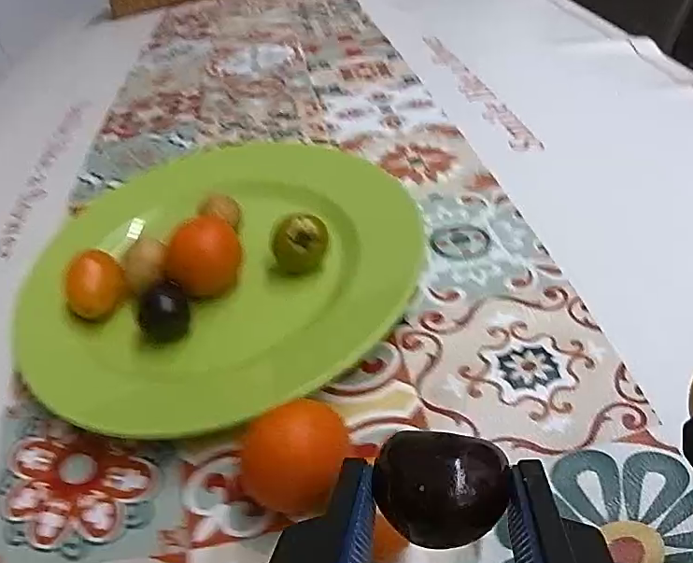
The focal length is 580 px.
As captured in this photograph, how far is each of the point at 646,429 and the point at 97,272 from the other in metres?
0.261

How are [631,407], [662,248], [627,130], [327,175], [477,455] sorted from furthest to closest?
[627,130] → [327,175] → [662,248] → [631,407] → [477,455]

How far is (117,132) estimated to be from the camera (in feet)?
1.545

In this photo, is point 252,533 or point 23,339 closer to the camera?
point 252,533

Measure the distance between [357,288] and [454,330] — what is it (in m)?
0.048

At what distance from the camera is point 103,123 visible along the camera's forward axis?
1.620 feet

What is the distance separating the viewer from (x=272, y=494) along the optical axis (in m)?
0.174

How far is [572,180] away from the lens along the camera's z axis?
340 mm

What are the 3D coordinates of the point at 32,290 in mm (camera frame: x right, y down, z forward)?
(-172, 2, 279)

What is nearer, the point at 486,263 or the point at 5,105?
the point at 486,263

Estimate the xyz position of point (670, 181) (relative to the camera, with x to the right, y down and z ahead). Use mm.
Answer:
(212, -71, 335)

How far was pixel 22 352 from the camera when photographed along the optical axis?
0.800ft

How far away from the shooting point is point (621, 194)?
32.6 centimetres

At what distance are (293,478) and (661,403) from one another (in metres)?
0.152

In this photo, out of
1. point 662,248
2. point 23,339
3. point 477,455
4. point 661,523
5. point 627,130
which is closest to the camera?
point 477,455

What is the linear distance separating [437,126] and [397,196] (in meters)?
0.131

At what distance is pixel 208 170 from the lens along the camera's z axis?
1.160ft

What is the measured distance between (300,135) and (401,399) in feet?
0.816

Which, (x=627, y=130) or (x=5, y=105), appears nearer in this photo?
(x=627, y=130)

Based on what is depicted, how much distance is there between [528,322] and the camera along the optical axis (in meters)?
0.252

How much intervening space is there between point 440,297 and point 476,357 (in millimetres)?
41

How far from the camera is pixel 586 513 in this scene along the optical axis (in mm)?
178

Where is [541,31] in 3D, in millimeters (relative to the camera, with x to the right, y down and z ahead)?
(212, -293, 590)
